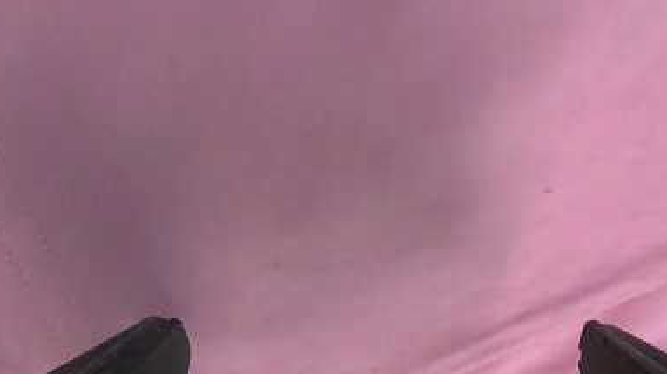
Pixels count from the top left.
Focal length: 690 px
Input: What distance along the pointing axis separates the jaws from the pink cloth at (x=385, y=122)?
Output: approximately 4.8 centimetres
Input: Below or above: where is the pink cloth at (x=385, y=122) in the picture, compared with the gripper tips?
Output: above
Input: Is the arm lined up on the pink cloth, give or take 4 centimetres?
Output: yep
